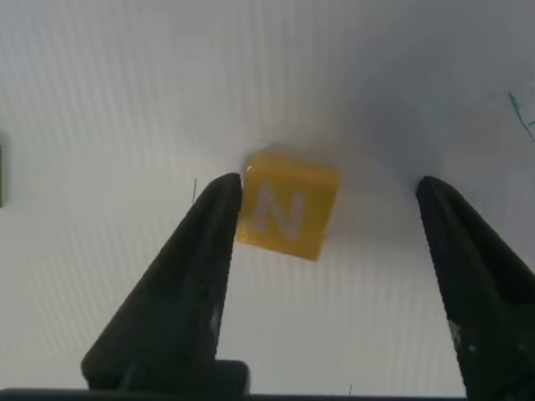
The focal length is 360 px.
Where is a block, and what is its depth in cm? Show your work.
Pixel: (289, 184)
Edges: (274, 249), (297, 160)
Apparent size = √((297 − 274)² + (249 − 160)²) = 92 px
True size ≈ 3.4 cm
Depth = focal length × true size / apparent size = 360 × 3.4 / 92 = 13.3 cm
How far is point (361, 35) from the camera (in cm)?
11.0
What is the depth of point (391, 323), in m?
0.149
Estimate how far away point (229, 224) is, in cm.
11.8
